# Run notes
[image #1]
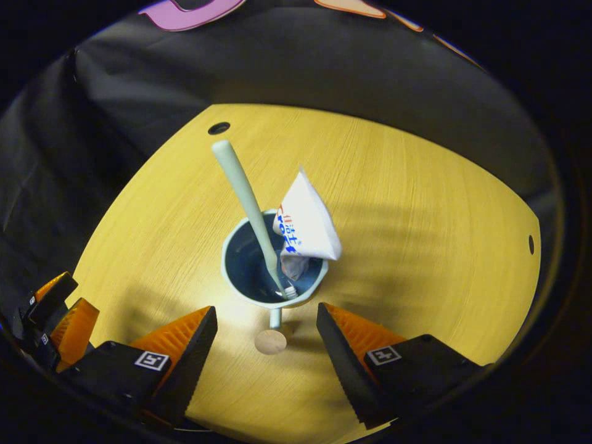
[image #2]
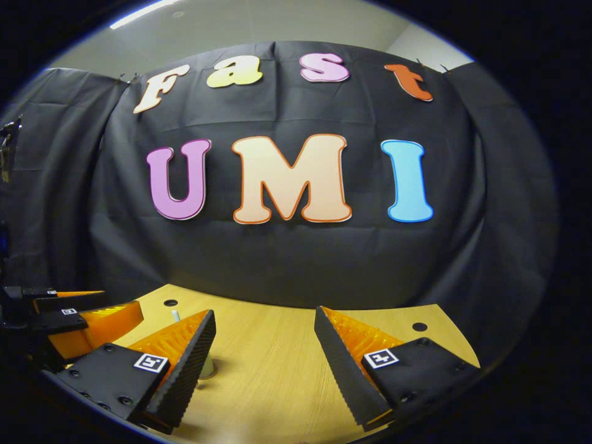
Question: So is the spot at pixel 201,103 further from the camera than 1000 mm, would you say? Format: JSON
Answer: {"answer": false}

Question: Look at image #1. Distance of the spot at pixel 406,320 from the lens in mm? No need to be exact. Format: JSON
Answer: {"answer_mm": 199}

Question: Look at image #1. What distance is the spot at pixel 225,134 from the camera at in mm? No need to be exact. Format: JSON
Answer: {"answer_mm": 371}

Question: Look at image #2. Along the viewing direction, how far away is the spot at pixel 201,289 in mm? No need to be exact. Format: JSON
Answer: {"answer_mm": 688}

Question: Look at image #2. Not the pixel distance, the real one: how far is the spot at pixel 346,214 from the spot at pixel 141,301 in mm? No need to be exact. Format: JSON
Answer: {"answer_mm": 829}

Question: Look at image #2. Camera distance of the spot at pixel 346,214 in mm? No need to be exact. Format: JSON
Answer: {"answer_mm": 583}

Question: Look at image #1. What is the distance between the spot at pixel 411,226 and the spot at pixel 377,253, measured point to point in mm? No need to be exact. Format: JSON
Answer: {"answer_mm": 74}

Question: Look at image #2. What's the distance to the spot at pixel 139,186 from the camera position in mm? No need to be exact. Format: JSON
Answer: {"answer_mm": 600}

